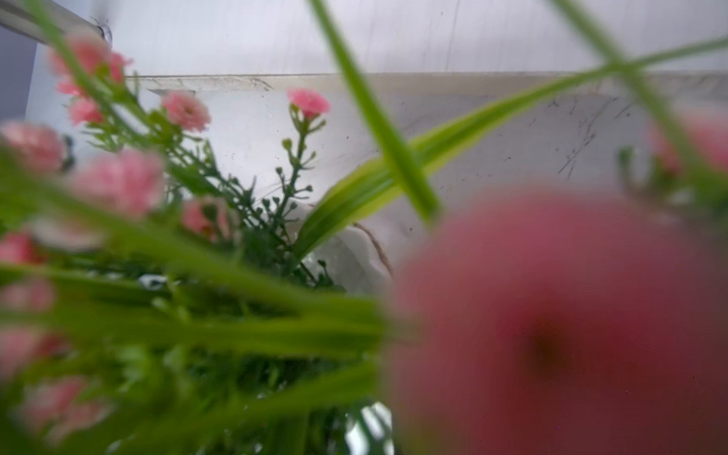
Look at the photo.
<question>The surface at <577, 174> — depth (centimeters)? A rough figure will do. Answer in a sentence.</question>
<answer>Along the camera's viewing axis, the surface at <577, 174> is 14 cm out.</answer>
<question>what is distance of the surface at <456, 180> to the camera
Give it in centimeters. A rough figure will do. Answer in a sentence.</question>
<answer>In this image, the depth of the surface at <456, 180> is roughly 16 cm.</answer>
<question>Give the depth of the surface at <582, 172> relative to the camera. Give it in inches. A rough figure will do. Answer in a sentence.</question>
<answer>The camera is separated from the surface at <582, 172> by 6 in.</answer>
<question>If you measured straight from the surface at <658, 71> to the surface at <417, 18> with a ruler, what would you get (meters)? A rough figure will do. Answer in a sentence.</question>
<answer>The 3D distance between the surface at <658, 71> and the surface at <417, 18> comes to 0.08 m.</answer>
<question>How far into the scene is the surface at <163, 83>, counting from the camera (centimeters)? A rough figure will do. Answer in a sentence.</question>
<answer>From the lens, the surface at <163, 83> is about 17 cm away.</answer>
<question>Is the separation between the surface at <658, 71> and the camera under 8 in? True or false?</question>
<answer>true</answer>
